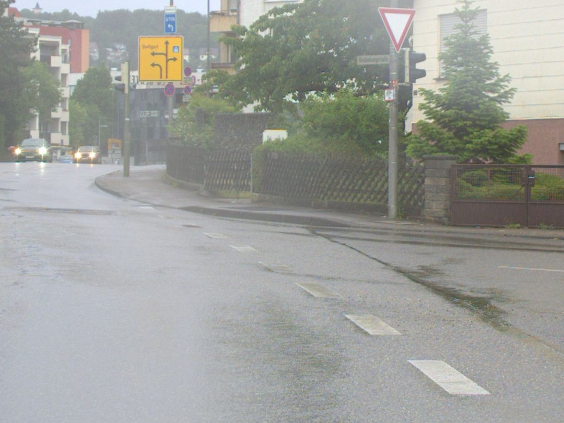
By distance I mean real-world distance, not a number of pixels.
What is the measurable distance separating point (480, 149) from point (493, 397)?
2117 centimetres

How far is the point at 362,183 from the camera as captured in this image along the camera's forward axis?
3324cm

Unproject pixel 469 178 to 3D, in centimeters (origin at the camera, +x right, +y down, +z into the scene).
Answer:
(307, -55, 3104)

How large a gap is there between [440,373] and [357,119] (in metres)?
24.4

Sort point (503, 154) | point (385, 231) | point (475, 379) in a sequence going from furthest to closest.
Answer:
point (503, 154)
point (385, 231)
point (475, 379)

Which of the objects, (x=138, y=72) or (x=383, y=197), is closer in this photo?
(x=383, y=197)

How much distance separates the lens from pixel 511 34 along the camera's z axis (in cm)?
3631

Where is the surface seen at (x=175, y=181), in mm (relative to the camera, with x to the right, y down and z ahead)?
(-2533, -707, 44999)

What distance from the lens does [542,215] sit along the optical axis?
1183 inches

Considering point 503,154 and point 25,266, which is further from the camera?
point 503,154

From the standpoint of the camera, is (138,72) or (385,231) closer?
(385,231)

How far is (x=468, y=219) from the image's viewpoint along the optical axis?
1223 inches

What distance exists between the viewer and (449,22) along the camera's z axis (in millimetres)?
38226

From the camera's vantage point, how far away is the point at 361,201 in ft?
109

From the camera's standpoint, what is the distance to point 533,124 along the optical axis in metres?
35.7

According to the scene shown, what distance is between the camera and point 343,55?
4246cm

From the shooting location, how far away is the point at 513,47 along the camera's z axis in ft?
119

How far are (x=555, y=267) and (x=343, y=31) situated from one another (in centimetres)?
2097

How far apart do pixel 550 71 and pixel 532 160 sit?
389 cm

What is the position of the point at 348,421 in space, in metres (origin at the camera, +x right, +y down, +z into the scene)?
(0.35, 1.10, 10.02)

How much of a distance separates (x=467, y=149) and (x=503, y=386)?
808 inches

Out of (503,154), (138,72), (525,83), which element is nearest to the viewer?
(503,154)

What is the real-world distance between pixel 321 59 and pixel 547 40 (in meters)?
7.69
